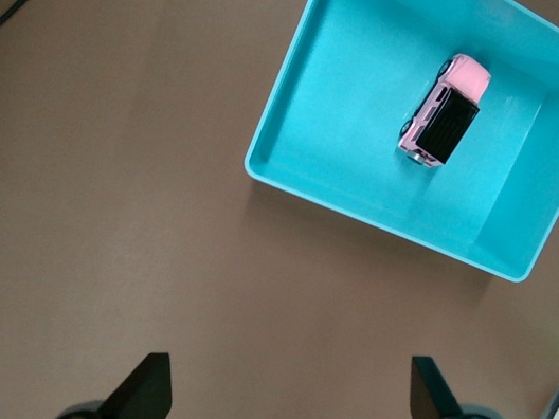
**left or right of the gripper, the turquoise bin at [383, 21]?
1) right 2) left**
1) right

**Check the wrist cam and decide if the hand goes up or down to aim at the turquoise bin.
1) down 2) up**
2) up

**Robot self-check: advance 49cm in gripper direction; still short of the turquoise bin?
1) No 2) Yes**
1) No

